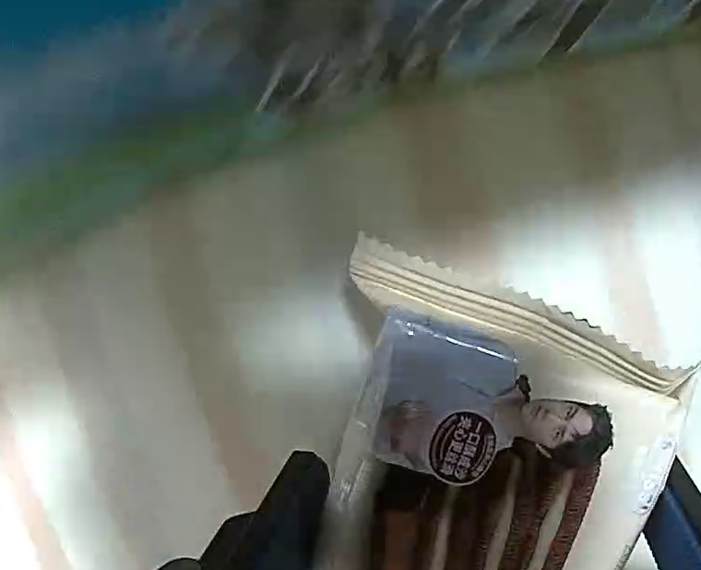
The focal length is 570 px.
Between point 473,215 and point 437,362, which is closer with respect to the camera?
point 437,362

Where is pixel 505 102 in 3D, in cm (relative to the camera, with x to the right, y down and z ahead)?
(3.4, -4.2, 12.2)

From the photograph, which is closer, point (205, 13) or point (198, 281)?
point (205, 13)

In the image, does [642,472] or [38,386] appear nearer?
[642,472]

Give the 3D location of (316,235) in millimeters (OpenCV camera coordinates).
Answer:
(-8, -11, 129)

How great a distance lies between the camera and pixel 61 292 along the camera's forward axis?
13.6cm

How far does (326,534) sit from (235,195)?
7.7cm

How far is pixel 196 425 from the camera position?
0.439 feet

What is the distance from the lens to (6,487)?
0.463 feet

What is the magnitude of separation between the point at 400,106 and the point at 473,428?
0.075 meters

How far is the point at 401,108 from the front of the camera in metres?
0.125

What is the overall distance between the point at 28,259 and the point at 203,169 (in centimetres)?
5.7

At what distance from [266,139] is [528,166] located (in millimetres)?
60

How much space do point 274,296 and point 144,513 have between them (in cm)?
6.9

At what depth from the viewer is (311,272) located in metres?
0.129

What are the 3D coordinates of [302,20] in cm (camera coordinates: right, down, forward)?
(-0.9, -4.2, 8.5)

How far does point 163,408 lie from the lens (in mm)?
135

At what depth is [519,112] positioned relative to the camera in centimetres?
12.2

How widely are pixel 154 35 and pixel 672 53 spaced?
118mm

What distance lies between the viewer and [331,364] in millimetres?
130

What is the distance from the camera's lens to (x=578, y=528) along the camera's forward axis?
3.37 inches
